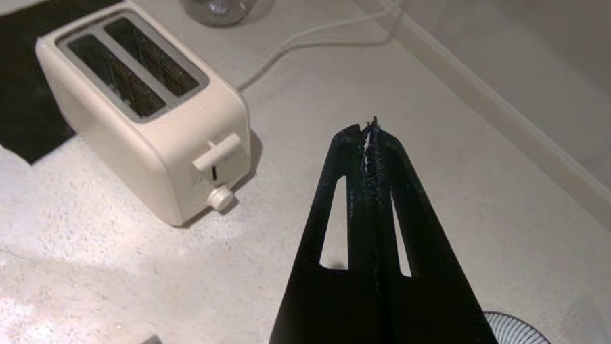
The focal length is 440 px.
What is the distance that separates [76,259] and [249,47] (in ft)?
1.34

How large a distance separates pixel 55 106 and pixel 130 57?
0.698 feet

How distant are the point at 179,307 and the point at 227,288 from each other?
5.6cm

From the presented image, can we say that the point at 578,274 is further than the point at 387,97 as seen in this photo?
No

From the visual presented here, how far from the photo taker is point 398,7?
0.76m

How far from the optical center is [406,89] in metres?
0.73

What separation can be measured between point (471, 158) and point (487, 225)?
113 millimetres

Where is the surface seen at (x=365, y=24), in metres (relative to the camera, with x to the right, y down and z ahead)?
(0.112, -0.273, 0.797)

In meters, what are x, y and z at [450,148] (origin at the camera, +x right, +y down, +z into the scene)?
(0.228, -0.037, 0.676)

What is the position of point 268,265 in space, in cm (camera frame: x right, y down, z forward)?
(-4.5, 11.4, 53.9)

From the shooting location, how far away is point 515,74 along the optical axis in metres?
0.65

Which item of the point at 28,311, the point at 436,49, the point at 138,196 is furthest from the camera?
the point at 436,49

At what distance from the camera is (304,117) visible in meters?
0.66

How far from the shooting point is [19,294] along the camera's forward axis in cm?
48.0

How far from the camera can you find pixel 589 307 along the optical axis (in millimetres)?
576

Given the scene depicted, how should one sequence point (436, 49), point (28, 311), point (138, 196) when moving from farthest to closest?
point (436, 49) → point (138, 196) → point (28, 311)

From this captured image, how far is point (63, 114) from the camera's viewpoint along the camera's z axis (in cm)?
54.9

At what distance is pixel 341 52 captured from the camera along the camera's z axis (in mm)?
750

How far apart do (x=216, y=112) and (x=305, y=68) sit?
0.30 metres

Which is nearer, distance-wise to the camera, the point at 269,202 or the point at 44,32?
the point at 269,202

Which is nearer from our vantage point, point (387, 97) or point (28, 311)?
point (28, 311)

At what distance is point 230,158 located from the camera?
0.49 m

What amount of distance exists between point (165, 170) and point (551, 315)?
0.51 metres
